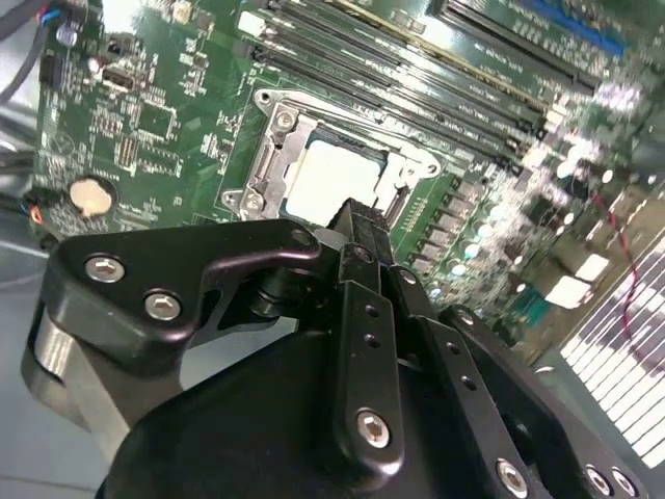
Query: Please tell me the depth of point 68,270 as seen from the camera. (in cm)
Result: Roughly 6.8 cm
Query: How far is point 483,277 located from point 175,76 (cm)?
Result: Roughly 21.1 cm
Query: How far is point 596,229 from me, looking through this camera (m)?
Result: Roughly 0.235 m
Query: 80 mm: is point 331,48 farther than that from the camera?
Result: Yes
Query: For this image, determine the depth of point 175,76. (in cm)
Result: Roughly 19.2 cm
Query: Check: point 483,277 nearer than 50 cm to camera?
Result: Yes
